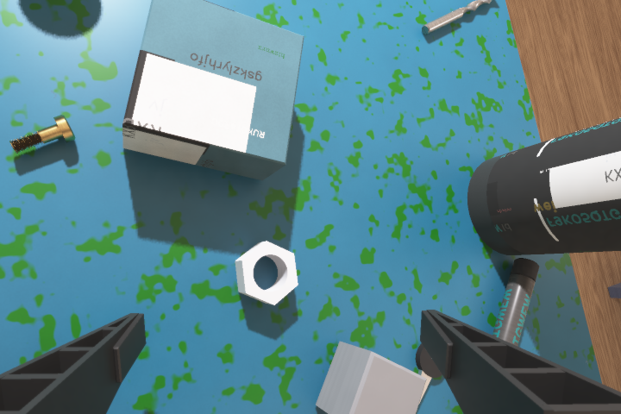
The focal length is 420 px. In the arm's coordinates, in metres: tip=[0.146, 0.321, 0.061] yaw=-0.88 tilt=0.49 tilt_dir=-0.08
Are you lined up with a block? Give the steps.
Block: at (368, 385)
Going straight down, the gripper lands at: (247, 314)
Offset right in the picture ~ 0.045 m
Offset up in the picture ~ -0.028 m
Picture right, in the arm's axes = (cos(yaw), sin(yaw)) = (cos(-0.88), sin(-0.88)) = (0.637, -0.771)
Picture up, in the arm's axes = (-sin(yaw), cos(yaw)) = (0.771, 0.637)
Move = offset right * picture right + offset up * picture up = 0.045 * (0.637, -0.771) + (-0.028) * (0.771, 0.637) = (0.007, -0.053) m
New position = tip + move = (0.146, 0.321) + (0.007, -0.053) = (0.153, 0.268) m
Length of the move = sqrt(0.007**2 + (-0.053)**2) = 0.053 m
Lined up (within 0.02 m)? 0.053 >= 0.02, so no
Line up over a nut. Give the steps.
Nut: at (283, 278)
Going straight down, the gripper lands at: (247, 314)
Offset right in the picture ~ 0.015 m
Offset up in the picture ~ 0.018 m
Picture right, in the arm's axes = (cos(yaw), sin(yaw)) = (cos(-0.88), sin(-0.88)) = (0.637, -0.771)
Picture up, in the arm's axes = (-sin(yaw), cos(yaw)) = (0.771, 0.637)
Move = offset right * picture right + offset up * picture up = 0.015 * (0.637, -0.771) + 0.018 * (0.771, 0.637) = (0.023, 0.000) m
New position = tip + move = (0.146, 0.321) + (0.023, 0.000) = (0.169, 0.321) m
Length of the move = sqrt(0.023**2 + 0.000**2) = 0.023 m
Already lined up (within 0.02 m)? 0.023 >= 0.02, so no
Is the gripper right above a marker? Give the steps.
Marker: at (516, 300)
Going straight down, the gripper lands at: (247, 314)
Offset right in the picture ~ 0.160 m
Offset up in the picture ~ 0.003 m
Picture right, in the arm's axes = (cos(yaw), sin(yaw)) = (cos(-0.88), sin(-0.88)) = (0.637, -0.771)
Picture up, in the arm's axes = (-sin(yaw), cos(yaw)) = (0.771, 0.637)
Move = offset right * picture right + offset up * picture up = 0.160 * (0.637, -0.771) + 0.003 * (0.771, 0.637) = (0.104, -0.121) m
New position = tip + move = (0.146, 0.321) + (0.104, -0.121) = (0.250, 0.200) m
Length of the move = sqrt(0.104**2 + (-0.121)**2) = 0.160 m
Lined up (within 0.02 m)? 0.160 >= 0.02, so no
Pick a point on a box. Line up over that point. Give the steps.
Box: at (213, 89)
Going straight down, the gripper lands at: (247, 314)
Offset right in the picture ~ -0.025 m
Offset up in the picture ~ 0.096 m
Picture right, in the arm's axes = (cos(yaw), sin(yaw)) = (cos(-0.88), sin(-0.88)) = (0.637, -0.771)
Picture up, in the arm's axes = (-sin(yaw), cos(yaw)) = (0.771, 0.637)
Move = offset right * picture right + offset up * picture up = -0.025 * (0.637, -0.771) + 0.096 * (0.771, 0.637) = (0.058, 0.080) m
New position = tip + move = (0.146, 0.321) + (0.058, 0.080) = (0.204, 0.401) m
Length of the move = sqrt(0.058**2 + 0.080**2) = 0.099 m
Already lined up (within 0.02 m)? 0.099 >= 0.02, so no
